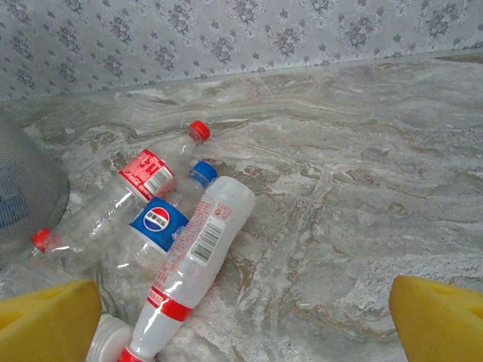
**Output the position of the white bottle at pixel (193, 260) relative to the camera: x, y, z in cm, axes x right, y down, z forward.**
(-4.6, 7.4, 27.5)

